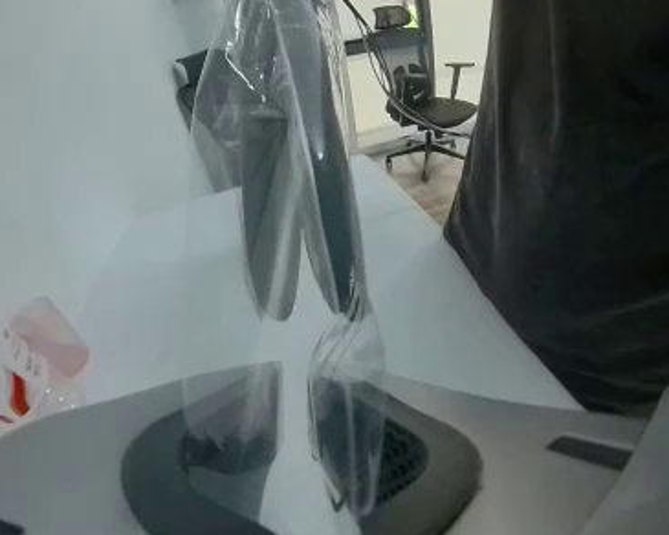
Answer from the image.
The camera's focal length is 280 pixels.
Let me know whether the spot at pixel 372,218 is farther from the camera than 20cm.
Yes
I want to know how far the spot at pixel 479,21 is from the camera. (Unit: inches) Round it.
It's 67in away.
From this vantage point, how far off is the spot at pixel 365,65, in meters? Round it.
2.03m, roughly.
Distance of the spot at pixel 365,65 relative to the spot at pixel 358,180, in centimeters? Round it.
218cm
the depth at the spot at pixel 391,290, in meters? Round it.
Its depth is about 0.33m.
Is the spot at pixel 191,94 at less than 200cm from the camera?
Yes
